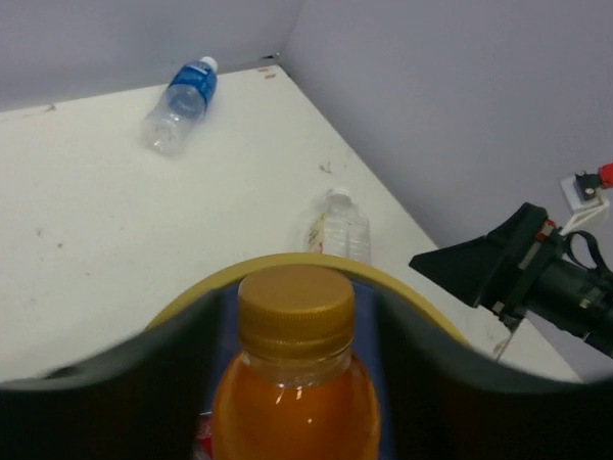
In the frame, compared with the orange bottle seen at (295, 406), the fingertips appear higher.
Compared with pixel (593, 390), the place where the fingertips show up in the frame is higher.
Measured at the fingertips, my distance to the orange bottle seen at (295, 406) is 3.4 cm.
